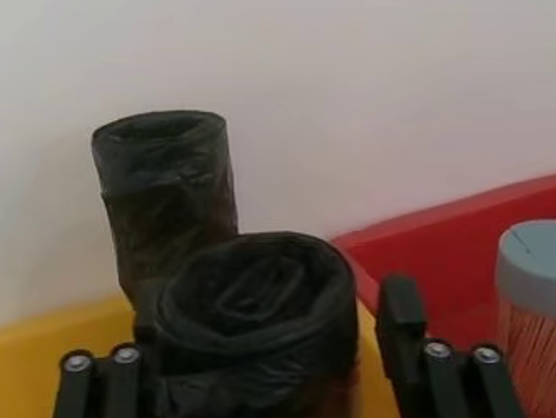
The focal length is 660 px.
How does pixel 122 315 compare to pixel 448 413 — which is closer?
pixel 448 413

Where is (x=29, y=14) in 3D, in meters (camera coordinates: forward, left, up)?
(0.243, 0.092, 0.072)

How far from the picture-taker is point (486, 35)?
1.113 ft

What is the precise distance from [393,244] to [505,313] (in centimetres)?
6.7

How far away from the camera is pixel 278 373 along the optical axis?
0.475 feet

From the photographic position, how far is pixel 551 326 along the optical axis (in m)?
0.289

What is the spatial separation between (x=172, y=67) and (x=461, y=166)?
0.570ft

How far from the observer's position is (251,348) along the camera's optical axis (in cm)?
14.5

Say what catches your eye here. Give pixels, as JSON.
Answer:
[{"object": "garbage bag", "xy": [261, 323]}]

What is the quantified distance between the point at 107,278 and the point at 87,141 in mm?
69

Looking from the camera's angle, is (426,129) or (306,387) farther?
(426,129)

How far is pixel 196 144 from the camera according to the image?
22.7cm

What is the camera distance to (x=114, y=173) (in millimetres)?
221

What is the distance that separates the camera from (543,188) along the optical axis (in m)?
0.382

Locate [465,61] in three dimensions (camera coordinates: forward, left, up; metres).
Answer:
(0.339, -0.095, 0.075)

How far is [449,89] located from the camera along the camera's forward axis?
0.342 metres

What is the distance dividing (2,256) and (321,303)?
0.590ft
